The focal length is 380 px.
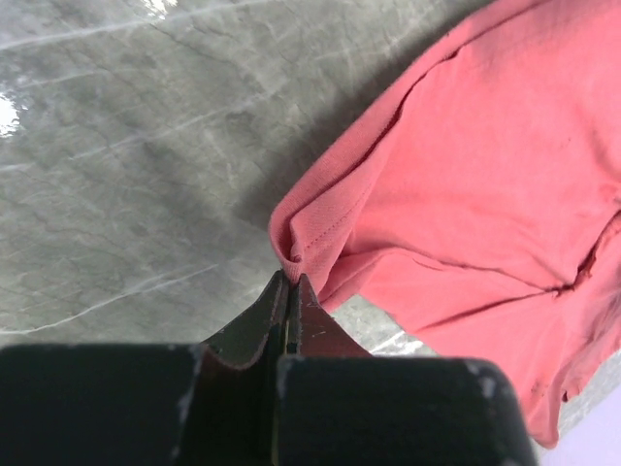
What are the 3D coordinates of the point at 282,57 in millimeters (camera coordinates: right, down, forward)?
(-11, -72, 154)

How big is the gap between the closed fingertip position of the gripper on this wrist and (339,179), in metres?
0.06

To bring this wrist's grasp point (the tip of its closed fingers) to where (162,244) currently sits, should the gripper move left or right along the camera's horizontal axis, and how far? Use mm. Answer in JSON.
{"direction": "left", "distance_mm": 60}

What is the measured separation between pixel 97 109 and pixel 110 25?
2.8 cm

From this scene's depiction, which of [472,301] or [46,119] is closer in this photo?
[46,119]

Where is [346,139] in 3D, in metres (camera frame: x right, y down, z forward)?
(0.018, -0.045, 0.176)

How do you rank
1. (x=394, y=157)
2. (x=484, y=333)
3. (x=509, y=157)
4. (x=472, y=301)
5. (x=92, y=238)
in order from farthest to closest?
1. (x=484, y=333)
2. (x=472, y=301)
3. (x=509, y=157)
4. (x=394, y=157)
5. (x=92, y=238)

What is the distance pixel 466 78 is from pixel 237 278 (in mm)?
161

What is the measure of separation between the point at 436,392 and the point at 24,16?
0.491ft

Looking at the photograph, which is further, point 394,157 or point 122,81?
point 394,157

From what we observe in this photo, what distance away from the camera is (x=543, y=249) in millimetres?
314

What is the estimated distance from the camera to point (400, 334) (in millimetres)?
297

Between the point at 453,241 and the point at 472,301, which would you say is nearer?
the point at 453,241

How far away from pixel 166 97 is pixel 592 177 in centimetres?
33.4

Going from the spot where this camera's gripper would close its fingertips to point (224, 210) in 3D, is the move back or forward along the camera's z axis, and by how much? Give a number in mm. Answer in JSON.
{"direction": "forward", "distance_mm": 26}

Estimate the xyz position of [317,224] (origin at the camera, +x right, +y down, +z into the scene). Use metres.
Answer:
(0.004, -0.005, 0.169)

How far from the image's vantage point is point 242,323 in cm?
9.2

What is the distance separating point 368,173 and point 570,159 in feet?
0.64

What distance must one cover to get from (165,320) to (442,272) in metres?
0.18

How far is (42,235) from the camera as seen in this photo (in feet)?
0.47

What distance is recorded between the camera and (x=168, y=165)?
0.15 m

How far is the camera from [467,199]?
245 millimetres

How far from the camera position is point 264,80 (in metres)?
0.15

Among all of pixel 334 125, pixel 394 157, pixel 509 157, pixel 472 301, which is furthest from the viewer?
pixel 472 301

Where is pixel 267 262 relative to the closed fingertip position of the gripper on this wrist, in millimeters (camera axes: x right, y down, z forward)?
(-16, -3, 52)

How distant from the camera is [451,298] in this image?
0.29 meters

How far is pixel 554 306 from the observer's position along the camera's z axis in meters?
0.38
